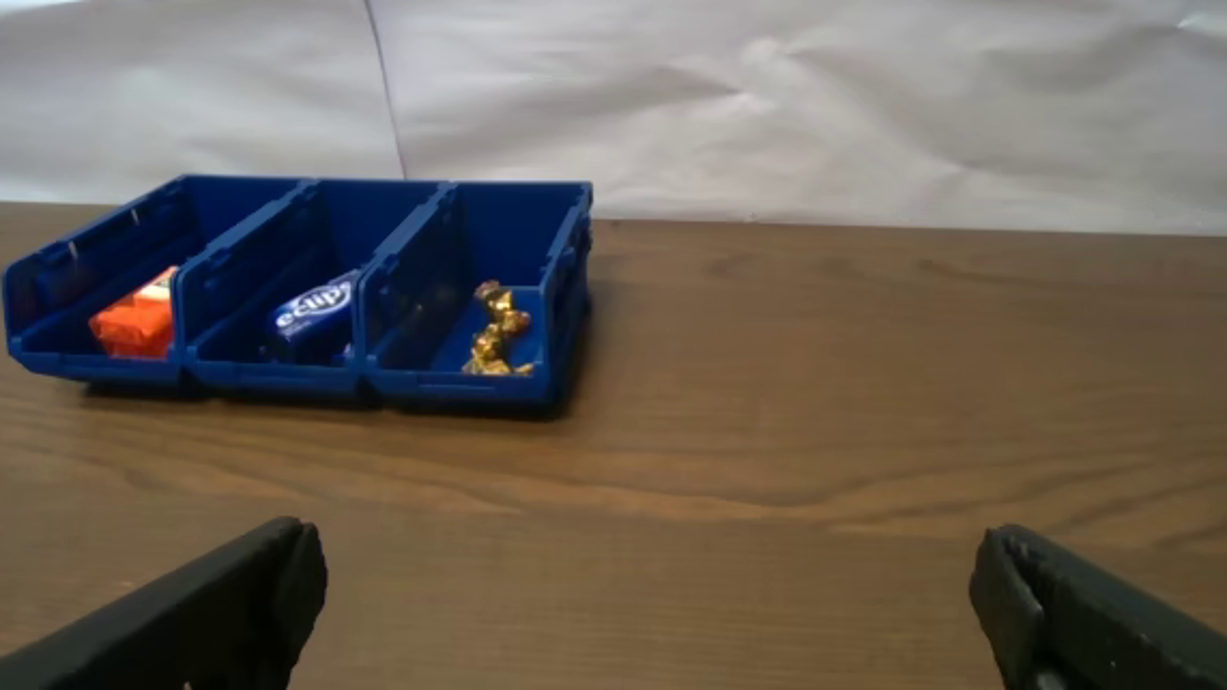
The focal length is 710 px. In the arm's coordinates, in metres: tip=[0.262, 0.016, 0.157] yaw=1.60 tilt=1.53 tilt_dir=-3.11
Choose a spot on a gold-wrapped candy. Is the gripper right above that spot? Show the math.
Gold-wrapped candy: at (508, 323)
Where the gripper would land: below the image
Offset right in the image: about -0.101 m
Offset up in the image: about 0.314 m
Image right, in the arm's axes = (cos(yaw), sin(yaw)) = (cos(1.60), sin(1.60)) = (-0.029, 1.000)
Image up, in the arm's axes = (-sin(yaw), cos(yaw)) = (-1.000, -0.029)
Move = offset right * image right + offset up * image up = -0.101 * (-0.029, 1.000) + 0.314 * (-1.000, -0.029) = (-0.311, -0.110) m
Goal = tip + move = (0.262, 0.016) + (-0.311, -0.110) = (-0.049, -0.094) m
Distance to move = sqrt((-0.311)^2 + (-0.110)^2) = 0.330 m
Lined up (within 0.02 m)? 0.330 >= 0.02, so no
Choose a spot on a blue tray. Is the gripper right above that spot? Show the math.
Blue tray: at (258, 235)
Where the gripper would land: below the image
Offset right in the image: about -0.243 m
Offset up in the image: about 0.310 m
Image right, in the arm's axes = (cos(yaw), sin(yaw)) = (cos(1.60), sin(1.60)) = (-0.029, 1.000)
Image up, in the arm's axes = (-sin(yaw), cos(yaw)) = (-1.000, -0.029)
Move = offset right * image right + offset up * image up = -0.243 * (-0.029, 1.000) + 0.310 * (-1.000, -0.029) = (-0.303, -0.252) m
Goal = tip + move = (0.262, 0.016) + (-0.303, -0.252) = (-0.041, -0.236) m
Distance to move = sqrt((-0.303)^2 + (-0.252)^2) = 0.394 m
Lined up (within 0.02 m)? 0.394 >= 0.02, so no
